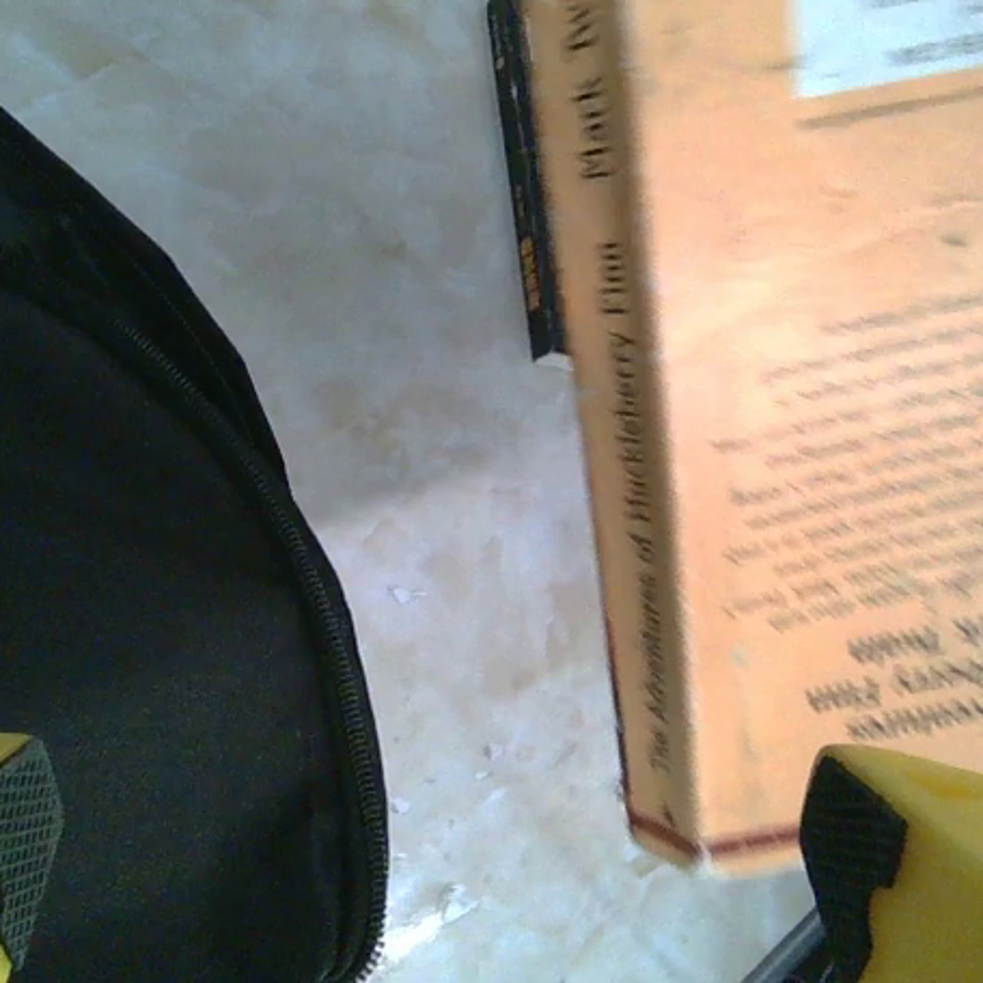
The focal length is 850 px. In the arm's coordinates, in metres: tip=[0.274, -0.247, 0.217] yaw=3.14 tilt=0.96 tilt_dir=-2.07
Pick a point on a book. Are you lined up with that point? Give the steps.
Book: at (835, 164)
Where the gripper would land if lowered vertically: (146, 779)
Error right in the image ~ 0.049 m
Error up in the image ~ 0.085 m
Image right, in the arm's axes = (cos(yaw), sin(yaw)) = (cos(3.14), sin(3.14)) = (-1.000, 0.002)
Image up, in the arm's axes = (-sin(yaw), cos(yaw)) = (-0.002, -1.000)
Move = error right * image right + error up * image up = 0.049 * (-1.000, 0.002) + 0.085 * (-0.002, -1.000) = (-0.049, -0.085) m
Goal = tip + move = (0.274, -0.247) + (-0.049, -0.085) = (0.225, -0.332) m
Distance to move = sqrt((-0.049)**2 + (-0.085)**2) = 0.098 m
Lined up (within 0.02 m)? 0.098 >= 0.02, so no
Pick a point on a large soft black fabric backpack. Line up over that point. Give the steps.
Large soft black fabric backpack: at (26, 520)
Where the gripper would land if lowered vertically: (146, 779)
Error right in the image ~ -0.031 m
Error up in the image ~ 0.052 m
Image right, in the arm's axes = (cos(yaw), sin(yaw)) = (cos(3.14), sin(3.14)) = (-1.000, 0.002)
Image up, in the arm's axes = (-sin(yaw), cos(yaw)) = (-0.002, -1.000)
Move = error right * image right + error up * image up = -0.031 * (-1.000, 0.002) + 0.052 * (-0.002, -1.000) = (0.031, -0.052) m
Goal = tip + move = (0.274, -0.247) + (0.031, -0.052) = (0.305, -0.299) m
Distance to move = sqrt(0.031**2 + (-0.052)**2) = 0.061 m
Lined up before the move (within 0.02 m)? 0.061 >= 0.02, so no
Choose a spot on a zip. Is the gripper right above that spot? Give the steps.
Zip: at (16, 261)
Where the gripper would land if lowered vertically: (146, 779)
Error right in the image ~ -0.042 m
Error up in the image ~ 0.116 m
Image right, in the arm's axes = (cos(yaw), sin(yaw)) = (cos(3.14), sin(3.14)) = (-1.000, 0.002)
Image up, in the arm's axes = (-sin(yaw), cos(yaw)) = (-0.002, -1.000)
Move = error right * image right + error up * image up = -0.042 * (-1.000, 0.002) + 0.116 * (-0.002, -1.000) = (0.042, -0.116) m
Goal = tip + move = (0.274, -0.247) + (0.042, -0.116) = (0.316, -0.363) m
Distance to move = sqrt(0.042**2 + (-0.116)**2) = 0.123 m
Lined up (within 0.02 m)? 0.123 >= 0.02, so no
